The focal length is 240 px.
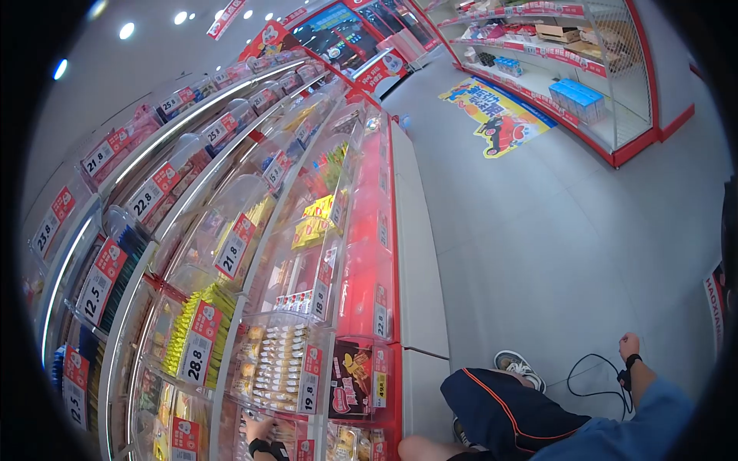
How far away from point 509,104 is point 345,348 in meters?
1.795

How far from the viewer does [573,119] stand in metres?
0.770

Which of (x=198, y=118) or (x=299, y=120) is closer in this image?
(x=198, y=118)

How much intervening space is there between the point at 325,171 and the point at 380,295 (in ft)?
2.174

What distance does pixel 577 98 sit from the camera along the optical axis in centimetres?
66.9

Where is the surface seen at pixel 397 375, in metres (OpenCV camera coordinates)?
(0.050, 0.404, 0.594)

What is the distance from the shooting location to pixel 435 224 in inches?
52.04

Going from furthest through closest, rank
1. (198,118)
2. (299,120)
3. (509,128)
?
(509,128) → (299,120) → (198,118)

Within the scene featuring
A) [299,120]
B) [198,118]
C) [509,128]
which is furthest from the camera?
[509,128]

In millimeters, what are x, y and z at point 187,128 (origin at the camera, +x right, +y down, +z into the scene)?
(-849, -469, 690)

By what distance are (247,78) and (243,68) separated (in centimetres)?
6.6

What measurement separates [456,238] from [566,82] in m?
1.104

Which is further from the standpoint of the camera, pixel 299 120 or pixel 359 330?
pixel 299 120

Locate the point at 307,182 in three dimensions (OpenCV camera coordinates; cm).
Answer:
(-35.4, -25.4, 108.4)

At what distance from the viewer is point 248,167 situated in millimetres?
1001

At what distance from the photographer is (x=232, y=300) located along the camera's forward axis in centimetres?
44.3

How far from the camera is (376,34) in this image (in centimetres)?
296.1

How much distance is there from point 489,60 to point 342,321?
232.5 centimetres

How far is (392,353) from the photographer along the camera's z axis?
0.623m

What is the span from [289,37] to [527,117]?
2.085 metres

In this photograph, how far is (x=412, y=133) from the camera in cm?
210.6

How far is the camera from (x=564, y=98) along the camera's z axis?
0.749m
